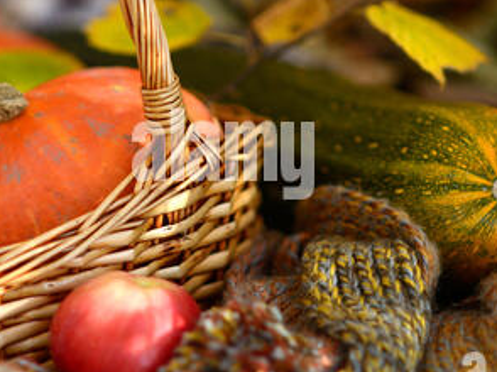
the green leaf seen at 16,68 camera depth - 77.6 centimetres
